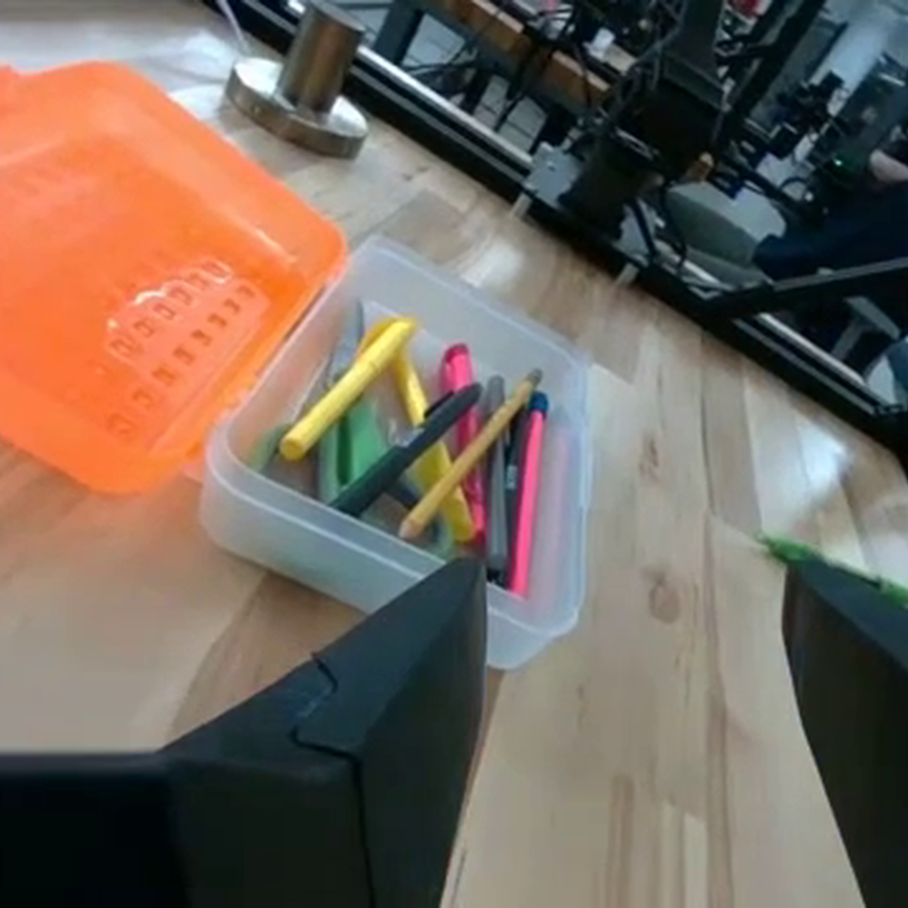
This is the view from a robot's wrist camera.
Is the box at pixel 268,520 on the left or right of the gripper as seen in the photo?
left

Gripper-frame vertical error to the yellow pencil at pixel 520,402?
down 5.5 centimetres

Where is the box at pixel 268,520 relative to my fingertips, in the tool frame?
left 10.2 centimetres, down 4.5 centimetres, forward 12.7 centimetres

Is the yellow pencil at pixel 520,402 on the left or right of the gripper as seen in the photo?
left

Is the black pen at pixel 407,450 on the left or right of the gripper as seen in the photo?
left

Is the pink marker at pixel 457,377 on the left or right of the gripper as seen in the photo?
left

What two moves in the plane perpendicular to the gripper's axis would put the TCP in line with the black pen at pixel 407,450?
left 7.6 centimetres, down 4.9 centimetres

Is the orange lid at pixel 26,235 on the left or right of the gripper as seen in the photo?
left

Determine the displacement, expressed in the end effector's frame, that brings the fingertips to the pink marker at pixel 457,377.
left 6.7 centimetres, down 4.1 centimetres, forward 29.0 centimetres

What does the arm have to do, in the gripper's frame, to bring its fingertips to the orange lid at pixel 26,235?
left 22.0 centimetres, up 3.1 centimetres, forward 22.3 centimetres

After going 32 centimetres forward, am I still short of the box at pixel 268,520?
nope

